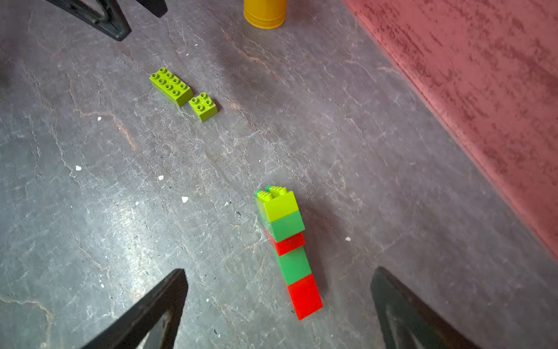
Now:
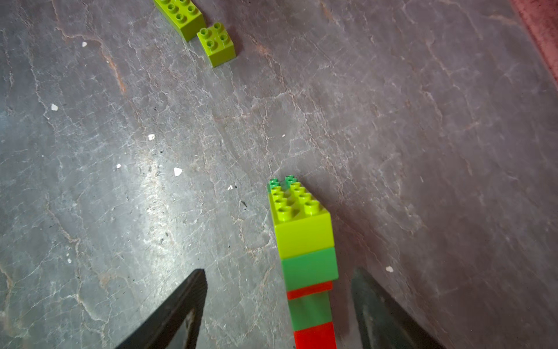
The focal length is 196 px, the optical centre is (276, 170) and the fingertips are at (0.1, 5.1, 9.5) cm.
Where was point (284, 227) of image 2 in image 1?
[267, 204]
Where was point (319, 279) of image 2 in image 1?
[294, 232]
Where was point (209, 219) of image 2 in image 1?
[214, 229]
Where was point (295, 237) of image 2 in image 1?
[275, 208]
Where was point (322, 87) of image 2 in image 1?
[281, 125]
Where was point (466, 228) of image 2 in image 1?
[391, 201]
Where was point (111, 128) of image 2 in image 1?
[128, 176]
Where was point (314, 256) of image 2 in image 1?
[289, 218]
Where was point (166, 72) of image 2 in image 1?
[167, 130]
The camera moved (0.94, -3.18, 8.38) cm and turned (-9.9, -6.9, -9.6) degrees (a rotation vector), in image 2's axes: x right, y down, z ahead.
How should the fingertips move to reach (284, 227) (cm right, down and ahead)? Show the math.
Same point in image 1: (267, 204)
Lens distortion: small
Without the rotation = (267, 204) rotated by (9.9, 6.9, 9.6) degrees = (288, 170)
Parallax in y = 170 - 227 = -57 px
Pixels from centre = 170 - 170 = 0 px
Depth = (focal length * move down - pixels from centre * move ahead) / parallax = (196 * (-3.18) - 0 * 8.38) / (-57) = (-623.28 - 0) / (-57) = -623.28 / (-57) = 10.9 cm
Right of the camera ~ 0.4 cm
Down from the camera ~ 3.0 cm
From the fingertips = (right, down, depth) - fingertips = (0.4, 3.0, 10.9) - (0.1, 5.1, 9.5) = (0.3, -2.1, 1.4) cm
Would closing now pinch that exact spot? no
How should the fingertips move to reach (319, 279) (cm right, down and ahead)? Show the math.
Same point in image 1: (294, 232)
Lens distortion: small
Without the rotation = (294, 232) rotated by (9.9, 6.9, 9.6) degrees = (309, 201)
Parallax in y = 201 - 279 = -78 px
Pixels from centre = 201 - 170 = 31 px
Depth = (focal length * move down - pixels from centre * move ahead) / parallax = (196 * (-3.18) - 31 * 8.38) / (-78) = (-623.28 - 259.78) / (-78) = -883.06 / (-78) = 11.3 cm
Right of the camera ~ 2.5 cm
Down from the camera ~ 5.9 cm
From the fingertips = (right, down, depth) - fingertips = (2.5, 5.9, 11.3) - (0.1, 5.1, 9.5) = (2.4, 0.8, 1.8) cm
Would closing now pinch that exact spot? maybe
